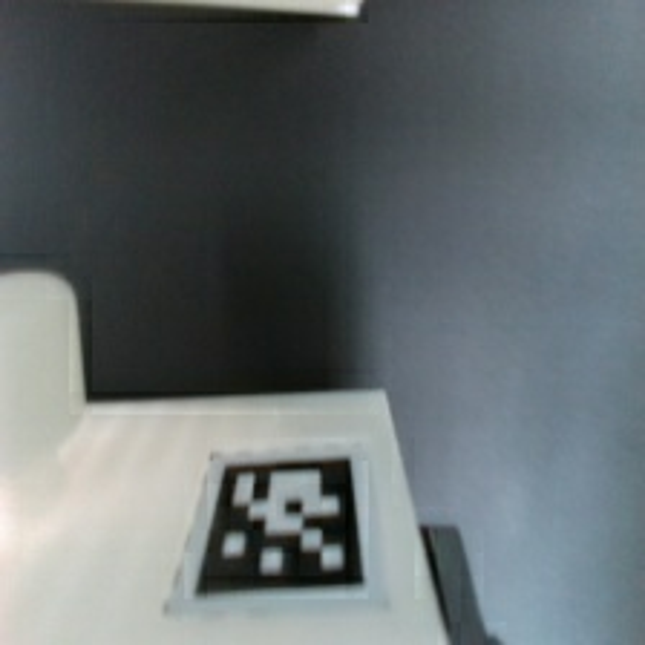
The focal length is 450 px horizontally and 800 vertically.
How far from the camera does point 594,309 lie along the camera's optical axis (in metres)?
0.095

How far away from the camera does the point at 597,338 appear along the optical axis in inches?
3.79

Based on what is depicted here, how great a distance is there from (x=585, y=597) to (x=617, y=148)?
0.189 ft

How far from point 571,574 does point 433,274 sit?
52mm

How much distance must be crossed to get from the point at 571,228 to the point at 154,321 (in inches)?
3.38

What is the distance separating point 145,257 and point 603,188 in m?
0.092

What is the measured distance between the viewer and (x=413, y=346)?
9.6cm

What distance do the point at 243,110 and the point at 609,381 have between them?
0.272 feet

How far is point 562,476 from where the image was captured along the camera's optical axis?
0.101m

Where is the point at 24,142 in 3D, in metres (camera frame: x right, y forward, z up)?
(-0.059, 0.088, 0.019)

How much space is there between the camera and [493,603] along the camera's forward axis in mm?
105

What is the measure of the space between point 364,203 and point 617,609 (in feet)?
0.265

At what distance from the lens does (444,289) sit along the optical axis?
0.309ft

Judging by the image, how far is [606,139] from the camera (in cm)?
9.0

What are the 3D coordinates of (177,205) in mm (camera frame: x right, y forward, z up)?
(-30, 91, 12)

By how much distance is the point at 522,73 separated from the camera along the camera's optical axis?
8.8 cm

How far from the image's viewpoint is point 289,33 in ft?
0.282

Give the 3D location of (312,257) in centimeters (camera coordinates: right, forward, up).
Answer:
(-0.3, 9.3, 0.7)
